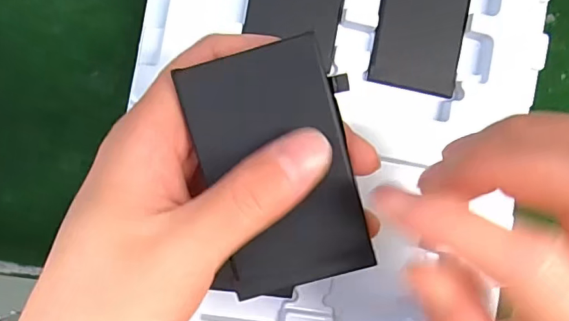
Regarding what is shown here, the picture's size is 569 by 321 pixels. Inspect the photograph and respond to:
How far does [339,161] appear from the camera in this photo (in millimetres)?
161

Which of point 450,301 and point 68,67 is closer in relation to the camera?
point 450,301

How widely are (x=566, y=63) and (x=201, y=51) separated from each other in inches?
10.17

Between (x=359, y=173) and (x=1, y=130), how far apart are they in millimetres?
202

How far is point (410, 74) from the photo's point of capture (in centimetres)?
26.5

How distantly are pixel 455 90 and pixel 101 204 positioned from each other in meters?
0.200

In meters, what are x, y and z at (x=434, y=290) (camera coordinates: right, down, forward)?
(0.042, 0.036, 0.133)

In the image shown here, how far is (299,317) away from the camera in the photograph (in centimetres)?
25.1

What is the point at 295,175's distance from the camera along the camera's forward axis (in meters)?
0.148

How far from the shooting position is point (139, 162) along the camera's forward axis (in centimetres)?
14.8

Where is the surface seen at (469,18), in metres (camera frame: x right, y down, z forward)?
(0.102, -0.079, 0.266)

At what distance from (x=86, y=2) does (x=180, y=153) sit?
0.512 feet

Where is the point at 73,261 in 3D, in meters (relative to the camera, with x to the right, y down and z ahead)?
(-0.064, 0.031, 0.146)

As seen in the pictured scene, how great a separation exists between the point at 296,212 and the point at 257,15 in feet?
0.429

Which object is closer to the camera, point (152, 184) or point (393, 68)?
point (152, 184)

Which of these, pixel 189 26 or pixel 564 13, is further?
pixel 564 13

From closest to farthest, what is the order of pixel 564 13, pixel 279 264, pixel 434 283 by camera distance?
1. pixel 434 283
2. pixel 279 264
3. pixel 564 13

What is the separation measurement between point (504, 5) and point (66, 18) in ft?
0.795

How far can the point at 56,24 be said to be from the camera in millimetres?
260

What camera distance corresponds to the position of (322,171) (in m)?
0.151

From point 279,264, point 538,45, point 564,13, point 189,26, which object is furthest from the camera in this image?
point 564,13

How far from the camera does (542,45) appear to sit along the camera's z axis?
0.886 feet

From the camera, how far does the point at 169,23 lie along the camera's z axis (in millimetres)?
241
